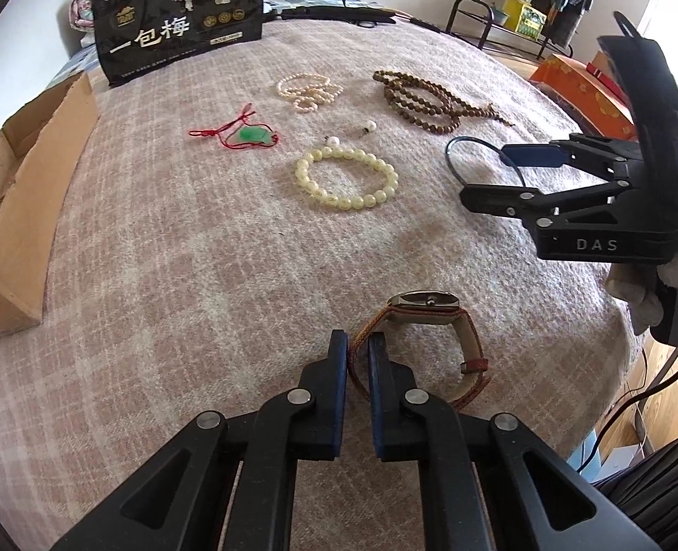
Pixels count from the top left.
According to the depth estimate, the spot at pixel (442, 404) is 7.1 centimeters from the camera.
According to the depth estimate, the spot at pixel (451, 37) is 41.1 centimeters from the camera.
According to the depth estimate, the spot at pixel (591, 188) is 10.6 centimeters from the camera.
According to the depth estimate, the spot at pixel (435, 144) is 20.6 centimeters from the camera.
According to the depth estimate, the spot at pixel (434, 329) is 13.7 centimeters from the camera.
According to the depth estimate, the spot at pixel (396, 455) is 6.4 centimeters from the camera.
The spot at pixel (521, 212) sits 13.2 centimeters from the camera.
